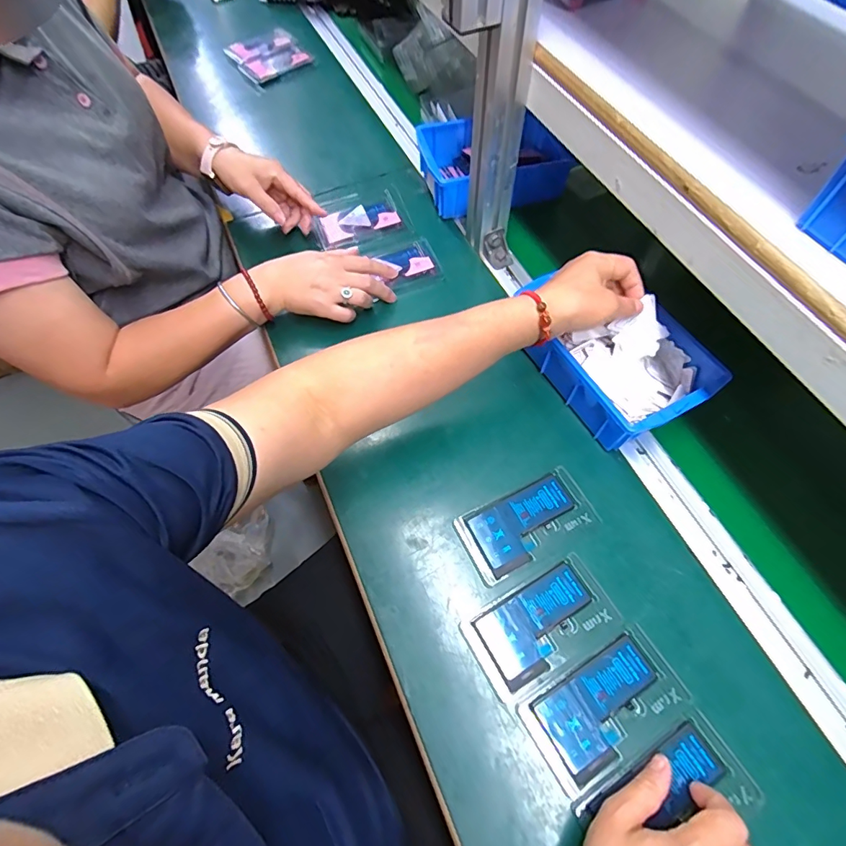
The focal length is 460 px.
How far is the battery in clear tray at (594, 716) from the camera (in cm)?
37.2
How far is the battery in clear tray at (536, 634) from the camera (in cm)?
40.0
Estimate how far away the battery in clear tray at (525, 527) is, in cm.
44.3
